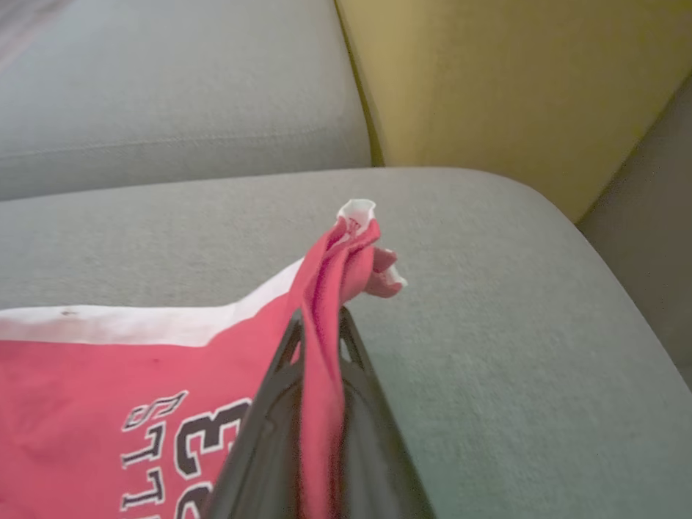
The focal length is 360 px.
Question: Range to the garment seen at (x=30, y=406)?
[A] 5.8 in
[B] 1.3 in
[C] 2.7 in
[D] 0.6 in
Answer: A

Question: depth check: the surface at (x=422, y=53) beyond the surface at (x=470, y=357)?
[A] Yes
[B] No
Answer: A

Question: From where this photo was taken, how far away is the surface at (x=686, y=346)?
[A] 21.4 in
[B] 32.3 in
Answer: A

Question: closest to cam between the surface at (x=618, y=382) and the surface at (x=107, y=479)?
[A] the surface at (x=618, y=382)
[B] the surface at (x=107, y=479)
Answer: B

